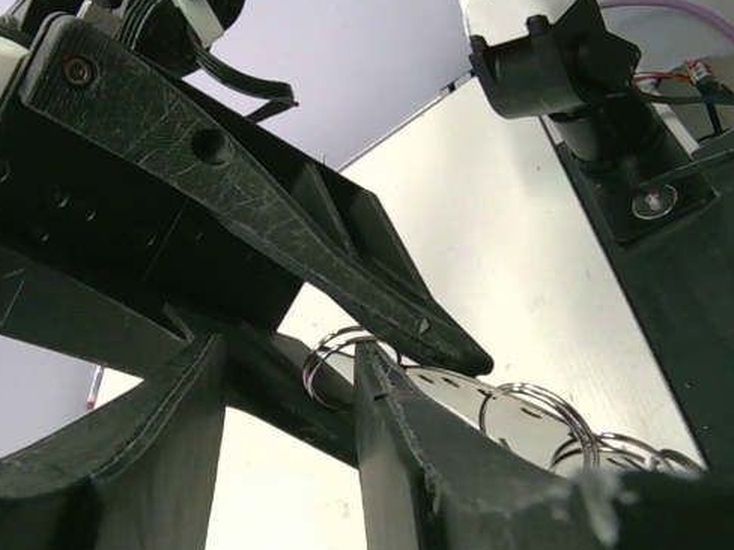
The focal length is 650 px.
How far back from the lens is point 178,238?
Along the camera's viewing axis, point 178,238 is 17.2 cm out.
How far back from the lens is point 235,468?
Along the camera's viewing axis, point 235,468 is 62.6 cm out.
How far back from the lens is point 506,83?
Along the camera's viewing axis, point 506,83 is 45.6 cm out.
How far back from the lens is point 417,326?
Along the camera's viewing axis, point 417,326 is 14.6 cm out.
